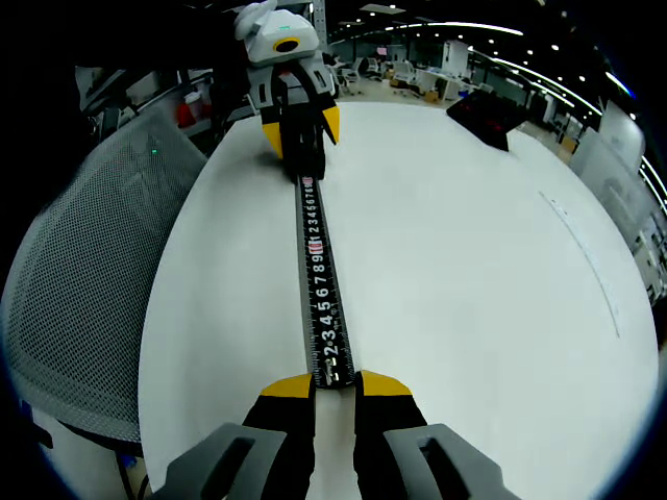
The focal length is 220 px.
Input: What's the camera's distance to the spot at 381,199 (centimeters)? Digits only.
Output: 21.8
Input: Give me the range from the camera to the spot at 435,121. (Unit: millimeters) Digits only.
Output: 400
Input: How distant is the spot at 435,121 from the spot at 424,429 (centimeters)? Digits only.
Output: 56.1
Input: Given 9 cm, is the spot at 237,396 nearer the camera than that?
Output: no
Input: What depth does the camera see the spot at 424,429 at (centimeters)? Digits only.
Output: 5.3
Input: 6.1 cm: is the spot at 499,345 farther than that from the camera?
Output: yes
